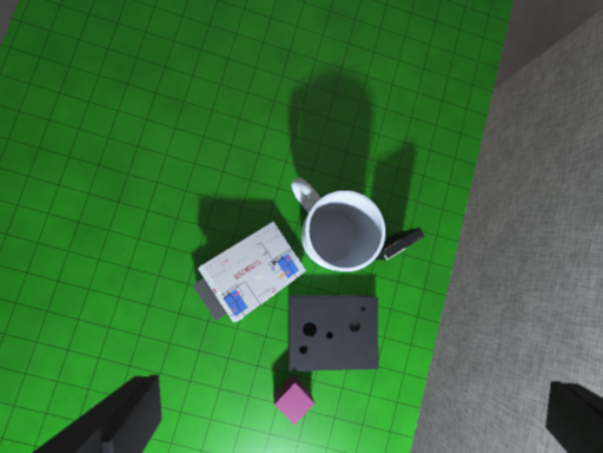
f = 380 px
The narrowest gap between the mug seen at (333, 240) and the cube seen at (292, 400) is 12.5 cm.
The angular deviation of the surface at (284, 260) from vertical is 69 deg.
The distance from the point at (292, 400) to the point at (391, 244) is 19.2 cm.
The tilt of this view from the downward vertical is 8 deg.
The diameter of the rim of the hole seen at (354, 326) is 1.3 cm.
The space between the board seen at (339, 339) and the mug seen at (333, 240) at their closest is 3.4 cm.
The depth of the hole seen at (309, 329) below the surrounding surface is 1.2 cm.
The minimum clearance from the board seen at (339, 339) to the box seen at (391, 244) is 4.1 cm.
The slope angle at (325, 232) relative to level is 0 deg.
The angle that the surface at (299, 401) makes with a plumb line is 90 deg.
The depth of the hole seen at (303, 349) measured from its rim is 0.6 cm.
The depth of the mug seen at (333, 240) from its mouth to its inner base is 8.8 cm.
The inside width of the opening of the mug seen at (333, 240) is 7.1 cm.
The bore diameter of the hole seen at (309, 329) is 1.6 cm.
